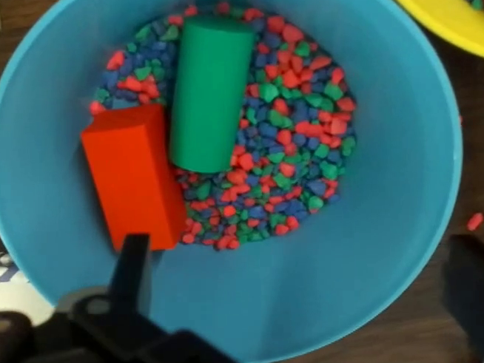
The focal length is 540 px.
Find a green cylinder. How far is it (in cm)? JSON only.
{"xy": [211, 97], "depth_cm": 21.8}
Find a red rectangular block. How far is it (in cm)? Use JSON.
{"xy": [133, 178], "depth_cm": 22.9}
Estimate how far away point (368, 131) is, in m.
0.237
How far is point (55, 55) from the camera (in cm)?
19.8
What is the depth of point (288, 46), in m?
0.232
